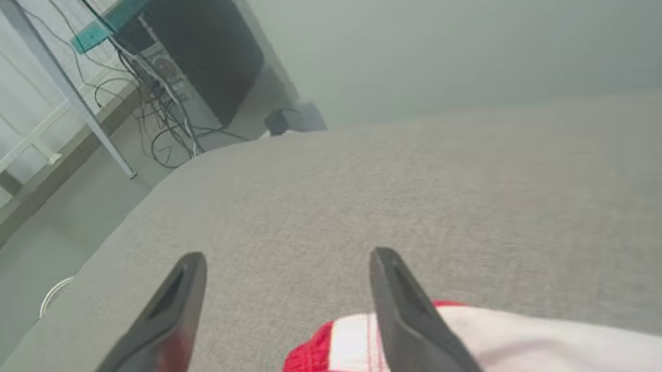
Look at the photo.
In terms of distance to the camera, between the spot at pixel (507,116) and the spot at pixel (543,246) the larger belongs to the spot at pixel (507,116).
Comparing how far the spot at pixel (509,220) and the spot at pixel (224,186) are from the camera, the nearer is the spot at pixel (509,220).
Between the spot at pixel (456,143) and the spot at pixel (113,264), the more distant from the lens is the spot at pixel (113,264).
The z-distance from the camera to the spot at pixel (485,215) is 233 mm.
